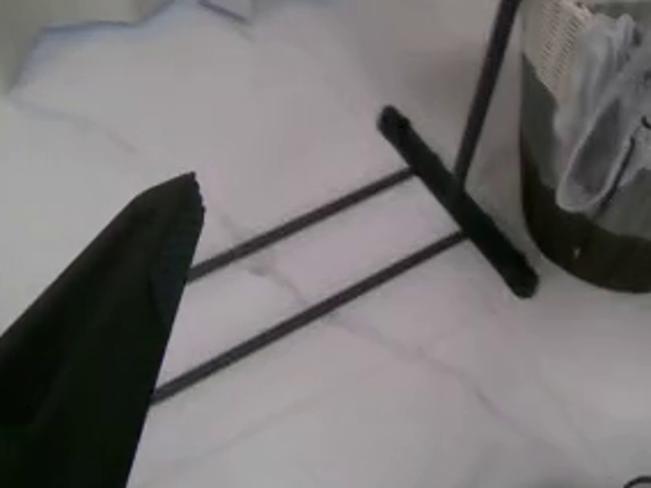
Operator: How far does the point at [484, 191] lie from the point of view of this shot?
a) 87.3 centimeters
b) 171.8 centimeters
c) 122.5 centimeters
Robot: c) 122.5 centimeters
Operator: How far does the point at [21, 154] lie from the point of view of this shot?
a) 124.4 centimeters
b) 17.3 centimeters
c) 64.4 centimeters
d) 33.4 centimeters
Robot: a) 124.4 centimeters
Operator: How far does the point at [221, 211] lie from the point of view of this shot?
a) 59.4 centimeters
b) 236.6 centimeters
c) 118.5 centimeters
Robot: c) 118.5 centimeters
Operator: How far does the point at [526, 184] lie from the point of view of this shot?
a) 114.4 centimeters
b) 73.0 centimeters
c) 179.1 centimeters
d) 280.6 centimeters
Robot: a) 114.4 centimeters
